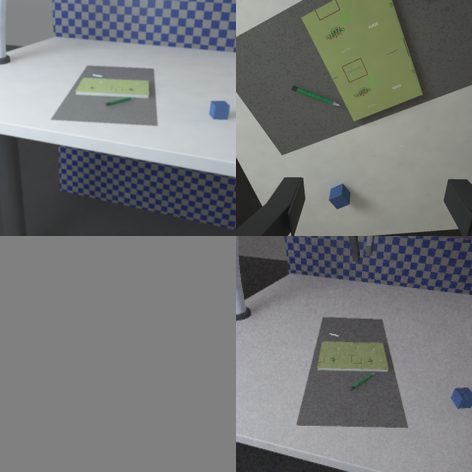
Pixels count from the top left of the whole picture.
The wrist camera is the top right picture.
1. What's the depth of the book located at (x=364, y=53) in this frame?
0.332 m.
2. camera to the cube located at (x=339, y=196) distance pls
0.443 m.
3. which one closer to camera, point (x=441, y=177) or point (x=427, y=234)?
Point (x=441, y=177).
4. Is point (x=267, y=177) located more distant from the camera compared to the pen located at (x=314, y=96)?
Yes.
